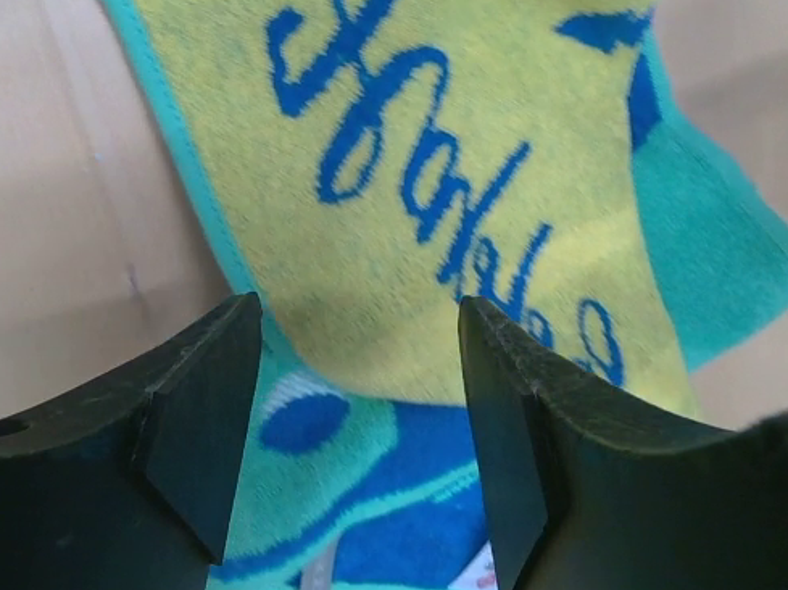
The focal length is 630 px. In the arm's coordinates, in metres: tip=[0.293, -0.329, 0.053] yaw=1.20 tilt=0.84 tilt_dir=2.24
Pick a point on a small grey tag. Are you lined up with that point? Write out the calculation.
Small grey tag: pixel (316, 581)
Going straight down, the gripper lands at: (309, 281)
Offset right in the picture ≈ 0.005 m
Offset up in the picture ≈ -0.107 m
Picture right, in the arm's axes = (cos(yaw), sin(yaw)) = (cos(1.20), sin(1.20)) = (0.362, 0.932)
Picture up, in the arm's axes = (-sin(yaw), cos(yaw)) = (-0.932, 0.362)
Move = offset right · picture right + offset up · picture up = 0.005 · (0.362, 0.932) + (-0.107) · (-0.932, 0.362) = (0.102, -0.034) m
Target = tip + move = (0.293, -0.329) + (0.102, -0.034) = (0.395, -0.363) m
Distance to move = √(0.102² + (-0.034)²) = 0.108 m
Lined up (within 0.02 m)? 0.108 ≥ 0.02, so no
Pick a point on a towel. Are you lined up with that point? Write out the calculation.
Towel: pixel (398, 65)
Going straight down, the gripper lands at: (309, 281)
Offset right in the picture ≈ 0.029 m
Offset up in the picture ≈ 0.058 m
Picture right, in the arm's axes = (cos(yaw), sin(yaw)) = (cos(1.20), sin(1.20)) = (0.362, 0.932)
Picture up, in the arm's axes = (-sin(yaw), cos(yaw)) = (-0.932, 0.362)
Move = offset right · picture right + offset up · picture up = 0.029 · (0.362, 0.932) + 0.058 · (-0.932, 0.362) = (-0.044, 0.048) m
Target = tip + move = (0.293, -0.329) + (-0.044, 0.048) = (0.249, -0.281) m
Distance to move = √((-0.044)² + 0.048²) = 0.065 m
Lined up (within 0.02 m)? 0.065 ≥ 0.02, so no
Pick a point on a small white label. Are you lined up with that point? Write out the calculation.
Small white label: pixel (477, 581)
Going straight down, the gripper lands at: (309, 281)
Offset right in the picture ≈ 0.075 m
Offset up in the picture ≈ -0.137 m
Picture right, in the arm's axes = (cos(yaw), sin(yaw)) = (cos(1.20), sin(1.20)) = (0.362, 0.932)
Picture up, in the arm's axes = (-sin(yaw), cos(yaw)) = (-0.932, 0.362)
Move = offset right · picture right + offset up · picture up = 0.075 · (0.362, 0.932) + (-0.137) · (-0.932, 0.362) = (0.155, 0.020) m
Target = tip + move = (0.293, -0.329) + (0.155, 0.020) = (0.448, -0.309) m
Distance to move = √(0.155² + 0.020²) = 0.156 m
Lined up (within 0.02 m)? 0.156 ≥ 0.02, so no
